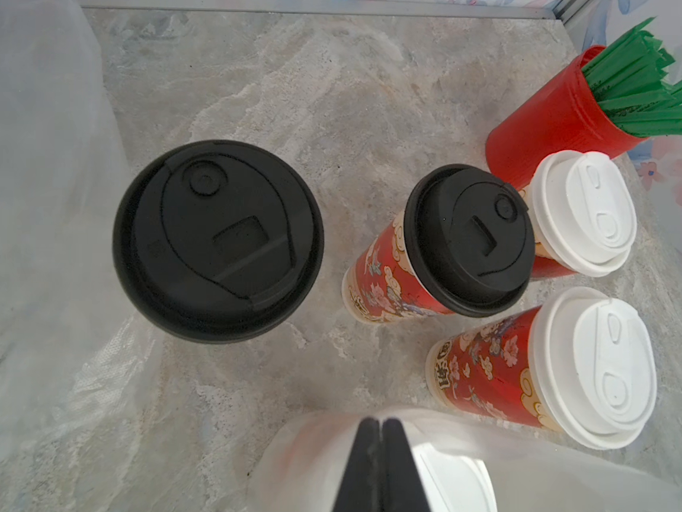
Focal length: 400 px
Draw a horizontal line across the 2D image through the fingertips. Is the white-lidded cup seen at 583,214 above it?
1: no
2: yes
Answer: 2
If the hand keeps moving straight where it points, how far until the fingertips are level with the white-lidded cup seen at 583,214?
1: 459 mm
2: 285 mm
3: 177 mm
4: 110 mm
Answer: 3
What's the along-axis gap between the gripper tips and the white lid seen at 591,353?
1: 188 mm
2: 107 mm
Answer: 2
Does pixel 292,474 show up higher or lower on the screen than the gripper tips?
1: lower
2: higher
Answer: 1
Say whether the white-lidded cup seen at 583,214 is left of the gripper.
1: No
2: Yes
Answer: 1
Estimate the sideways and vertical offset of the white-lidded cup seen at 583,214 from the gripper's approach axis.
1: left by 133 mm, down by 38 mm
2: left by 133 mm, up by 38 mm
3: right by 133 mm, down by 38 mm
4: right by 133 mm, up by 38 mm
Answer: 3
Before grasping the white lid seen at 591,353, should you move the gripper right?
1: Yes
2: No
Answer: 1
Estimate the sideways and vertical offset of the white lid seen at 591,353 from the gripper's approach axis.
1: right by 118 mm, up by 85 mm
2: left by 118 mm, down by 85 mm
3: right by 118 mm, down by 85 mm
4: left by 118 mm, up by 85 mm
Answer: 3
